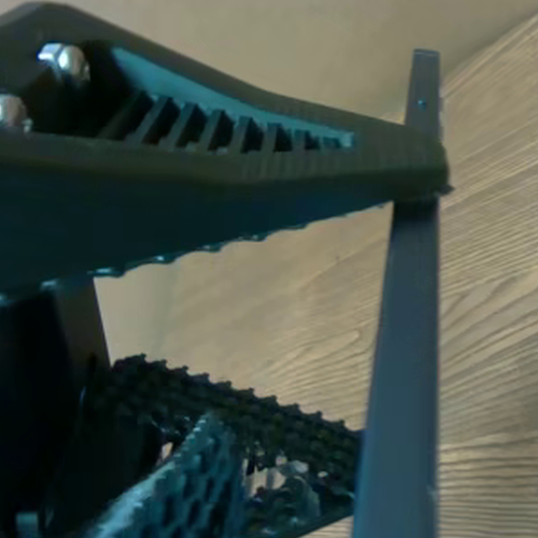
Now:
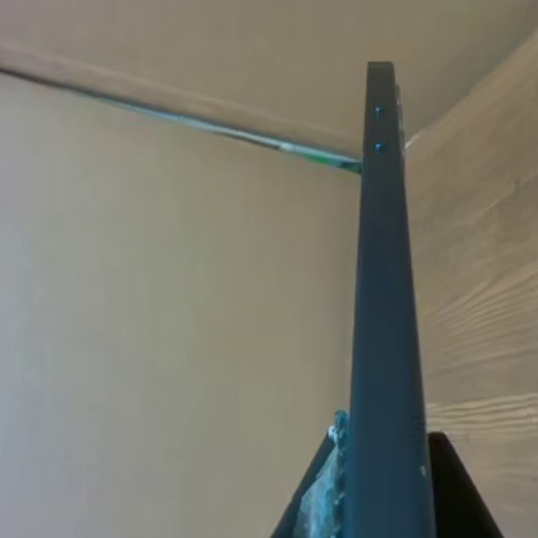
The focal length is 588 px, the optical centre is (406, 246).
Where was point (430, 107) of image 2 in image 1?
hidden
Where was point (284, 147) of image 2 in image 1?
hidden
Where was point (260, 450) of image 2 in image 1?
hidden
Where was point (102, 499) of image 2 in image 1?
out of view
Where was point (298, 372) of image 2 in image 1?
hidden
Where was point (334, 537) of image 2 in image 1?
on the gripper
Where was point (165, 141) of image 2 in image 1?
out of view
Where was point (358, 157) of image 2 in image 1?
hidden
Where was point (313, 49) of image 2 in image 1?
hidden
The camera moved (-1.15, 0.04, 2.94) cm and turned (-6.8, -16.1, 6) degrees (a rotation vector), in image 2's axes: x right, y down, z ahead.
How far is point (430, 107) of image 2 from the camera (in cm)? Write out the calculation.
Same point in image 1: hidden, so can't triangulate
Depth by eye ~ 82.2 cm
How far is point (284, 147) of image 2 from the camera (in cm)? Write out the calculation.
Same point in image 1: hidden, so can't triangulate
Depth by eye ~ 100.3 cm
